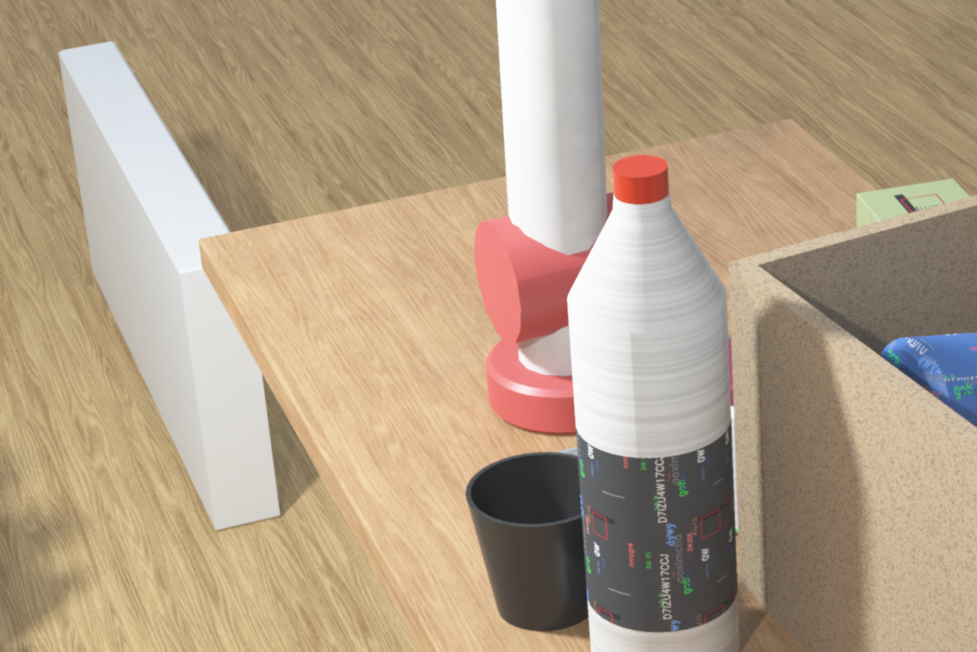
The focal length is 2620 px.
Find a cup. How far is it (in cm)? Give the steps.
Location: (532, 553)
Opposite edges: (520, 454), (532, 630)
Size in pixels = √((532 - 520)² + (630 - 454)²) = 176 px
Actual size ≈ 10.8 cm
Distance from the camera = focal length · actual size / size in pixels = 2620 · 10.8 / 176 = 160.8 cm
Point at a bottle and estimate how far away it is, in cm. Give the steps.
Location: (654, 428)
Opposite edges: (574, 407), (729, 401)
Size in pixels = √((729 - 574)² + (407 - 401)²) = 155 px
Actual size ≈ 8.6 cm
Distance from the camera = focal length · actual size / size in pixels = 2620 · 8.6 / 155 = 145.4 cm
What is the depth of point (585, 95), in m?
1.701
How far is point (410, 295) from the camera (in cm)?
200.0
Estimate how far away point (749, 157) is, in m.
2.186
